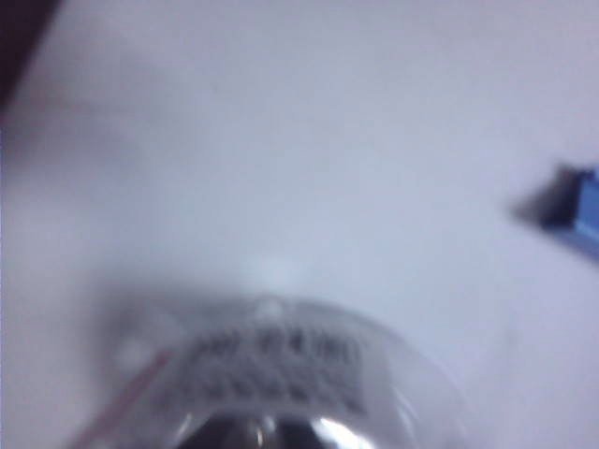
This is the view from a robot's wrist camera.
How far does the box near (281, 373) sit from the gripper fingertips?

0.6 cm

